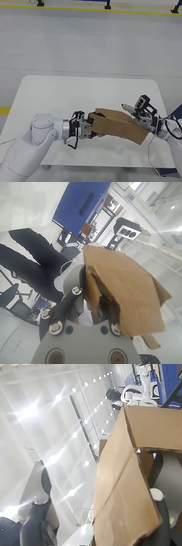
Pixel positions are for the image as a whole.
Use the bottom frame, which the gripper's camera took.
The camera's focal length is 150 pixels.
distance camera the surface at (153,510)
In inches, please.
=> approximately 2.9 inches
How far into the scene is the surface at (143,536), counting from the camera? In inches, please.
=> approximately 2.9 inches
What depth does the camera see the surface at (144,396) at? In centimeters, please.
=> approximately 202.3 centimeters
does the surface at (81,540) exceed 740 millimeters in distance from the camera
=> no
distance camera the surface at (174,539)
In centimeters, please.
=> approximately 7.4 centimeters
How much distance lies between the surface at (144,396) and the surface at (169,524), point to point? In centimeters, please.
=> approximately 222.2 centimeters
